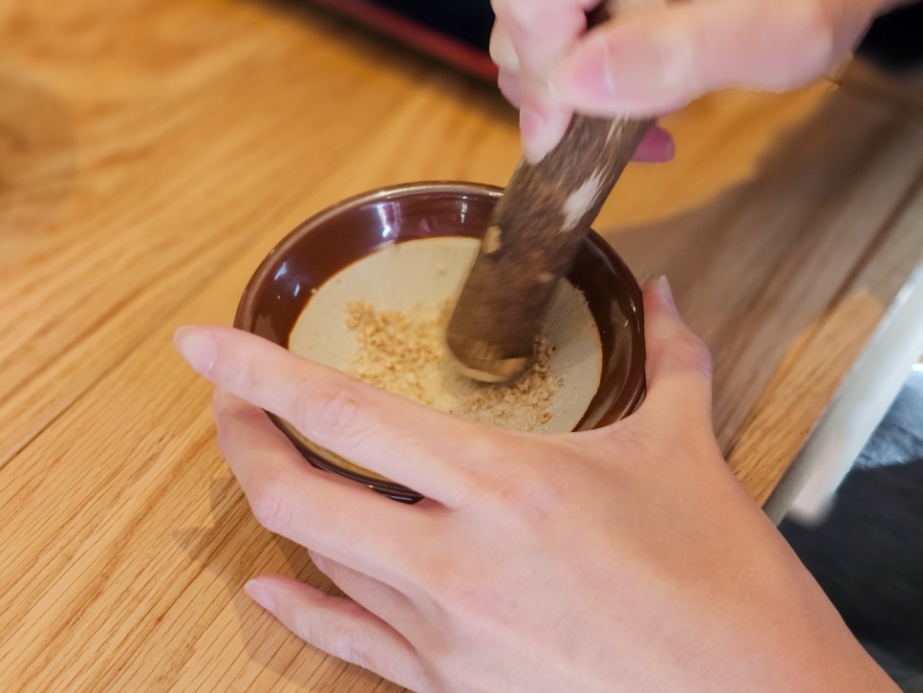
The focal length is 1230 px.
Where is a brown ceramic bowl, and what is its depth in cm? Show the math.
Pixel: (429, 222)
Endpoints: (266, 259), (641, 322)
Size in pixels = sqrt((641 - 266)^2 + (322 - 259)^2) = 380 px
Actual size: about 10.2 cm
Depth = focal length * actual size / size in pixels = 1230 * 10.2 / 380 = 33.0 cm
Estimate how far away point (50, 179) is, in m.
0.397
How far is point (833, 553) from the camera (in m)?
0.354
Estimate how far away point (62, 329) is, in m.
0.355
